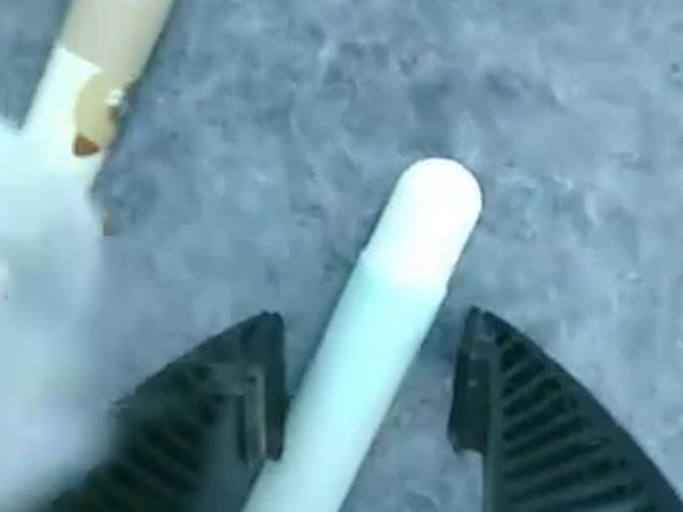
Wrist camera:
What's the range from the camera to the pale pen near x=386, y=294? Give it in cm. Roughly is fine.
12 centimetres.

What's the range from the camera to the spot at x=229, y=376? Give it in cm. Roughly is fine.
11 centimetres.

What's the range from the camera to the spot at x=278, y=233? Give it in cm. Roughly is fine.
12 centimetres.

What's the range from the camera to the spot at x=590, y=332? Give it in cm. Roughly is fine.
12 centimetres.

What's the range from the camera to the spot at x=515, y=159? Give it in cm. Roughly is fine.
12 centimetres.

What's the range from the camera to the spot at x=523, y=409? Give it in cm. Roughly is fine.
11 centimetres.

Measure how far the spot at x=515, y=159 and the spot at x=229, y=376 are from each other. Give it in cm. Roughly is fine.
5 centimetres.

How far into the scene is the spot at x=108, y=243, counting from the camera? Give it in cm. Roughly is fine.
12 centimetres.

